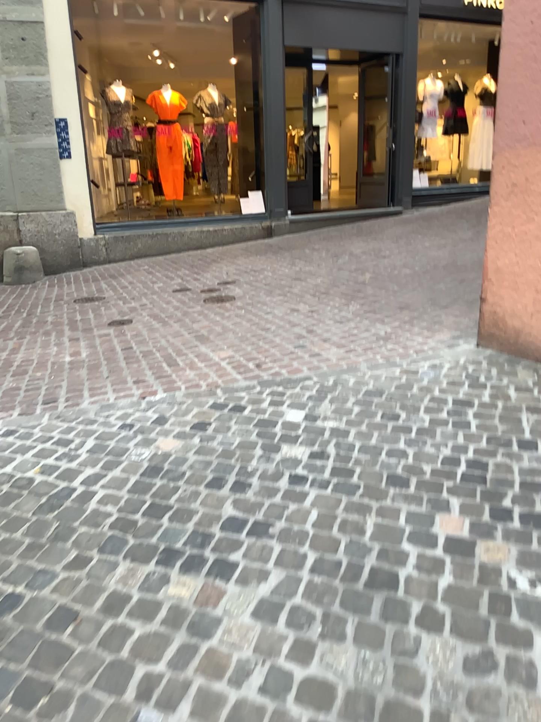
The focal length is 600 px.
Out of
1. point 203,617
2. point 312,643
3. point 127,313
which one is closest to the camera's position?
point 312,643

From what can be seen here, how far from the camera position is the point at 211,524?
6.84 feet

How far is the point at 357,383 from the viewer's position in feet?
10.1

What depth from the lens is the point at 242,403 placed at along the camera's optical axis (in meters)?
2.94

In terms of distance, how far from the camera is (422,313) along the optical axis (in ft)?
13.6

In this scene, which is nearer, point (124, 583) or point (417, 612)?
point (417, 612)

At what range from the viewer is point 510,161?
3.09m

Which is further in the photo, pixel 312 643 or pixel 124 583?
pixel 124 583

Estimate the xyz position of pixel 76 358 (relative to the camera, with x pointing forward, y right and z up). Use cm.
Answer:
(381, -123, -3)

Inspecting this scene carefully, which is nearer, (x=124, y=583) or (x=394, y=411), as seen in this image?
(x=124, y=583)

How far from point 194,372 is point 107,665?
1.92 metres

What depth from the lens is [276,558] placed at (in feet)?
6.28

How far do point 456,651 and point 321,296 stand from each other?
11.3 feet

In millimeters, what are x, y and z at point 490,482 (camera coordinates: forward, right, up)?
(2205, 817, -477)

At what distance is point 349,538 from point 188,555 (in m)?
0.53

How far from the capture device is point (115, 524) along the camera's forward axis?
2119 millimetres

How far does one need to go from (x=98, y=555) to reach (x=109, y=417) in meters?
0.99

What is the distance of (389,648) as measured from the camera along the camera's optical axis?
62.2 inches

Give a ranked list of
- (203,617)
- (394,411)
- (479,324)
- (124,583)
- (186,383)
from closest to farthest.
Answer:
(203,617) < (124,583) < (394,411) < (186,383) < (479,324)

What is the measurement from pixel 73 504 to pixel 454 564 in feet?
4.49

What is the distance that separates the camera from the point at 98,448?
261 centimetres

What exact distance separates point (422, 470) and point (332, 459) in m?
0.35

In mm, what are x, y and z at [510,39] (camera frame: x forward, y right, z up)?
(3010, 1215, 1581)
